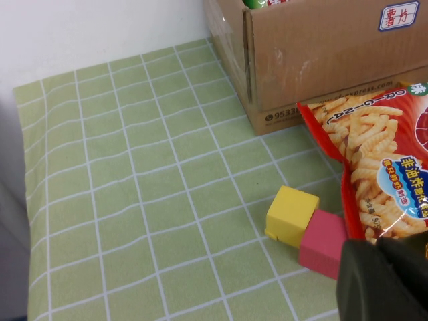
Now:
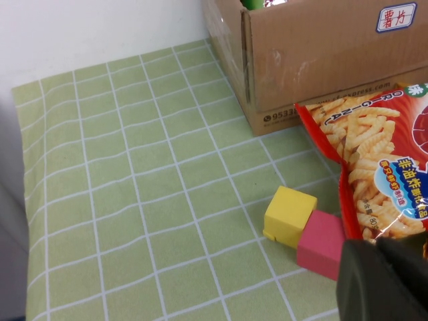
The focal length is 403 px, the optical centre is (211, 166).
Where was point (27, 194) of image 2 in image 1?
[28, 194]
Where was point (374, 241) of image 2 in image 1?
[375, 240]
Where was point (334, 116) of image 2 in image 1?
[336, 115]
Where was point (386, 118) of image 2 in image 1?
[389, 117]
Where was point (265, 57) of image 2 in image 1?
[266, 56]
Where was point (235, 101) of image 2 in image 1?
[237, 101]
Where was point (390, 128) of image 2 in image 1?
[392, 127]
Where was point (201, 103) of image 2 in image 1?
[203, 102]
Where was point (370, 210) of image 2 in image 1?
[372, 210]
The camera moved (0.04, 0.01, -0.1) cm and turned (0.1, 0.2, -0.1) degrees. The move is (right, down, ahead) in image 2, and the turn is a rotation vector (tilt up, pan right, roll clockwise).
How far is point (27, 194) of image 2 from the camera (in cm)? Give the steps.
Match in image 1: (28, 194)
Lens distortion: small
Without the rotation = (28, 194) rotated by (-0.1, -0.2, 0.1) degrees = (26, 194)
Shift in x = 26 − 27 = -1 px, too small to triangulate
Depth by eye ≈ 47.1 cm
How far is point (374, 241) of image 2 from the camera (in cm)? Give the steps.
Match in image 1: (375, 240)
Lens distortion: small
Without the rotation = (375, 240) rotated by (-0.1, -0.2, 0.1) degrees = (373, 241)
Shift in x = 373 − 374 = -1 px, too small to triangulate
Depth by eye ≈ 31.2 cm
